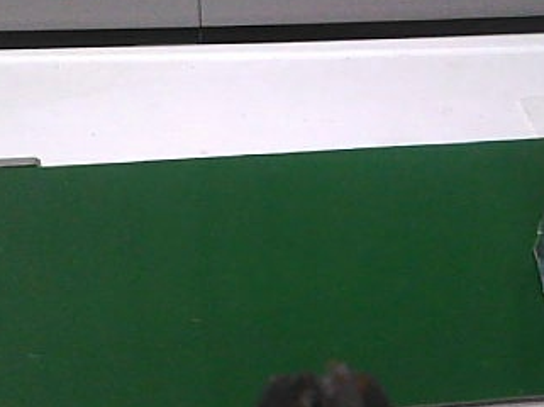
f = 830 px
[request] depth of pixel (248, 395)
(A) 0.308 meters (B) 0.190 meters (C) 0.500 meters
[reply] (A)
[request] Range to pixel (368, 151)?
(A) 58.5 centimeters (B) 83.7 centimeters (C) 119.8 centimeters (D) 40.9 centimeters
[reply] (D)
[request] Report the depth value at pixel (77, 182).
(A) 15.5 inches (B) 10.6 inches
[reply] (A)
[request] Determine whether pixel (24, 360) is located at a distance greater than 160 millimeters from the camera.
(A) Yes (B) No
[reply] (A)
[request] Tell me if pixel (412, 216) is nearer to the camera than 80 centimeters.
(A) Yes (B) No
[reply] (A)
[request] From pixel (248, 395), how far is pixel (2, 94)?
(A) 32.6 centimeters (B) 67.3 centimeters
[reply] (A)
